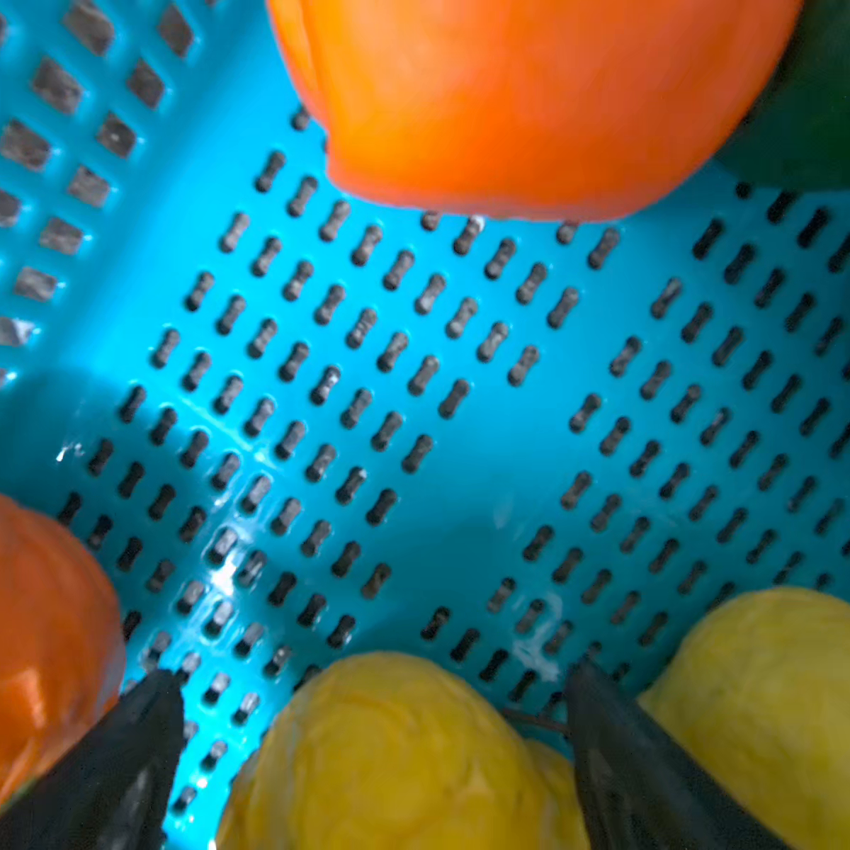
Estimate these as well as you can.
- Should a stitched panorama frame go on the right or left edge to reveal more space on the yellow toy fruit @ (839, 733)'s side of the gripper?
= right
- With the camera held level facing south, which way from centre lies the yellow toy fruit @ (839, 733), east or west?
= west
